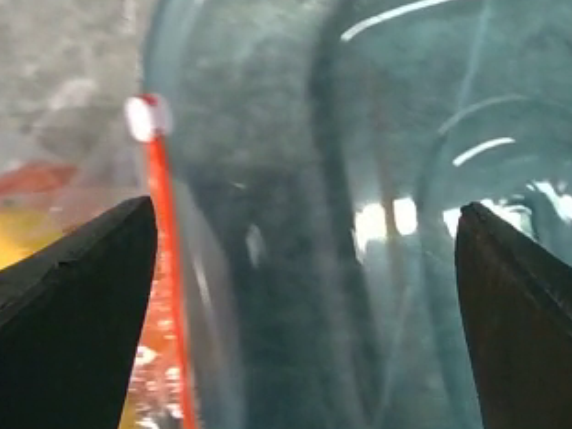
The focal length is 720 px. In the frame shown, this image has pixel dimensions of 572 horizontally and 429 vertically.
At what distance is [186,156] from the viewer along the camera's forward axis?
38.0 centimetres

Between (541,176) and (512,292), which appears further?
(541,176)

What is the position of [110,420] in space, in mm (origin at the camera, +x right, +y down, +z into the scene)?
(-30, 35, 129)

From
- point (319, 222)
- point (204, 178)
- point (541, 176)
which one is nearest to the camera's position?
point (541, 176)

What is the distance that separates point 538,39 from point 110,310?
0.217 meters

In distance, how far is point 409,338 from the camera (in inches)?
13.63

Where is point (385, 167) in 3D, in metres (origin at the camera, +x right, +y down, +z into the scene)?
(0.046, -0.022, 0.326)

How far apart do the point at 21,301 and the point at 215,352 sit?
321mm

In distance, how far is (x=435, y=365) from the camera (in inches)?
13.53

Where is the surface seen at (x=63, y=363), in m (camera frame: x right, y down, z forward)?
(-0.031, 0.020, 0.105)

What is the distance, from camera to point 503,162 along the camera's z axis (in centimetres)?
29.8

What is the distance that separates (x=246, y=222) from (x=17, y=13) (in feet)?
0.599

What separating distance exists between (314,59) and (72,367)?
242mm

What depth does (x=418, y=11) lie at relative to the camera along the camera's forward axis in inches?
11.67

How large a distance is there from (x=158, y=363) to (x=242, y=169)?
0.113m

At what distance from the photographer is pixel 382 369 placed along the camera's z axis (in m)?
0.359

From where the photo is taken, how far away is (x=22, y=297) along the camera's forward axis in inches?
3.81

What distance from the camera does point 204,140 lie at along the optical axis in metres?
0.371

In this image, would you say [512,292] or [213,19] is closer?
[512,292]

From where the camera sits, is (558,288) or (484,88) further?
(484,88)

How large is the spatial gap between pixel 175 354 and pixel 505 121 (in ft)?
0.530

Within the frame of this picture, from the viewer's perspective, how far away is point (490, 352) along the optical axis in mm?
119

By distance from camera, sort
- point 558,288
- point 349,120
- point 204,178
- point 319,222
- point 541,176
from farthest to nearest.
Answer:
point 204,178, point 319,222, point 349,120, point 541,176, point 558,288
